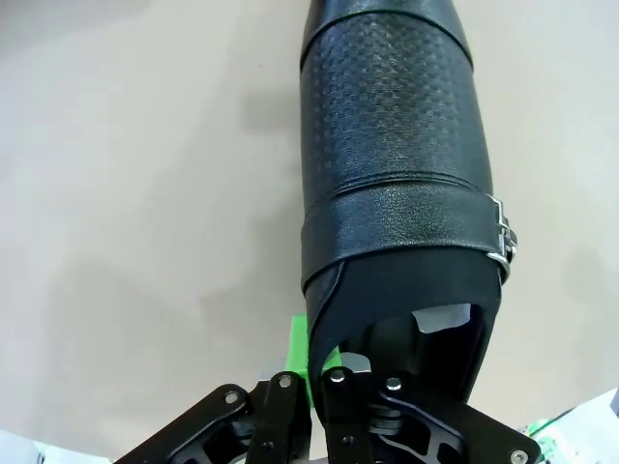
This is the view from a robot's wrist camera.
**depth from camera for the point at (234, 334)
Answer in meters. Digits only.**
0.202

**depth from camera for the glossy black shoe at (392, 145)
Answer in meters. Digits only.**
0.106

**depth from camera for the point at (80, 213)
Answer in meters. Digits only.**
0.174

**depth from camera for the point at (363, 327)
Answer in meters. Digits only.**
0.099

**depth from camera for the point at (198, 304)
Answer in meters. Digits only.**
0.195

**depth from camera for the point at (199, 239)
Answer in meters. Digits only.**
0.185

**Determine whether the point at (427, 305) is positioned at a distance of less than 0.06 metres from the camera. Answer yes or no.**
no

